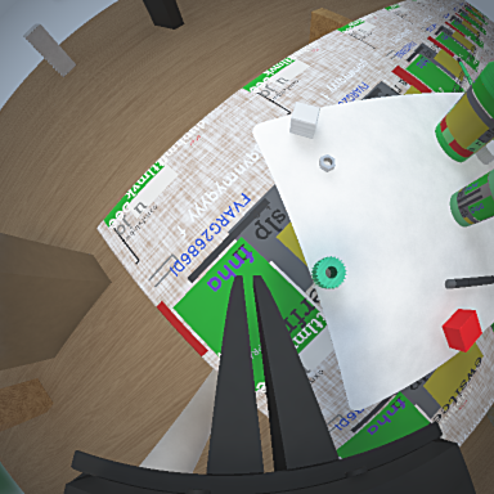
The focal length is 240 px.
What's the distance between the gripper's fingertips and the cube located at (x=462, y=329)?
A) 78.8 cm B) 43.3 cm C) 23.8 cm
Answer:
C
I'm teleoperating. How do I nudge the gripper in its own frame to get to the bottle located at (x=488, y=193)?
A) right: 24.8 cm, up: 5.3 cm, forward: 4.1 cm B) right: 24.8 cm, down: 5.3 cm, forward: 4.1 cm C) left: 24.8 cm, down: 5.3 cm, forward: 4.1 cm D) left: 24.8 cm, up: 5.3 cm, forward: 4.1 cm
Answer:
A
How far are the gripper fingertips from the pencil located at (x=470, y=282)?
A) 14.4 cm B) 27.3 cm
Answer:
B
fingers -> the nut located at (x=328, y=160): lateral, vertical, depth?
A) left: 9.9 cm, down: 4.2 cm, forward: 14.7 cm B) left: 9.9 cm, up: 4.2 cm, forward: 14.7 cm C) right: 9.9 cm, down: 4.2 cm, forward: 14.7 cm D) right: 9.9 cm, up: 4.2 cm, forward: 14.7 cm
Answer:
D
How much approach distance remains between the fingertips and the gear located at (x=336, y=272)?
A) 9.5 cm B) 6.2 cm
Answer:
B
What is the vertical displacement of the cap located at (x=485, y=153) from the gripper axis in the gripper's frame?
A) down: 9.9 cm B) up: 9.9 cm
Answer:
B
